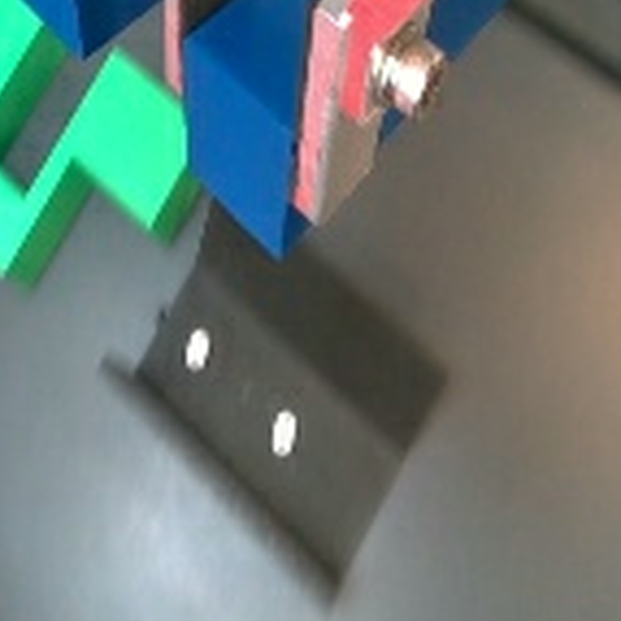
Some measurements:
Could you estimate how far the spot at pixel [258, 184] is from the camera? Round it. 0.15 m.
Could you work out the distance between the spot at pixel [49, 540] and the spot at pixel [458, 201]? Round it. 0.23 m.
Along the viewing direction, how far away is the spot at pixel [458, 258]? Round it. 0.34 m.
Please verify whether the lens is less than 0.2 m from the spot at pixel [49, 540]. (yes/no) No.
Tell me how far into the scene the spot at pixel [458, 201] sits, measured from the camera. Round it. 0.34 m.
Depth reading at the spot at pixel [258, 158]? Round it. 0.15 m.
